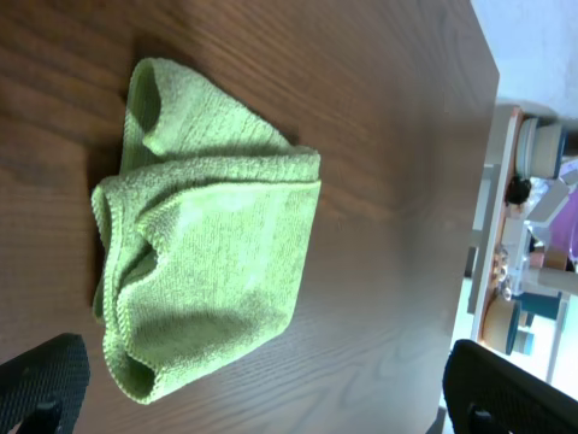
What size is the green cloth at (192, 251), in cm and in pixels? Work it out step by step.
Actual size ≈ 14.8 cm
Edges: (162, 396), (226, 95)
Size in the image = √((226 − 162)² + (396 − 95)²) = 308 px
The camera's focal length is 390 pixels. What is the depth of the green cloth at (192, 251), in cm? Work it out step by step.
Depth = focal length × actual size ÷ size in the image = 390 × 14.8 ÷ 308 = 18.7 cm
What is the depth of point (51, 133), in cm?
15.8
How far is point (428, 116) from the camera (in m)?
0.519
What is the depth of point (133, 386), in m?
0.165
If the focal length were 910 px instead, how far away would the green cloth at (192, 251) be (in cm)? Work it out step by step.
Depth = focal length × actual size ÷ size in the image = 910 × 14.8 ÷ 308 = 43.7 cm
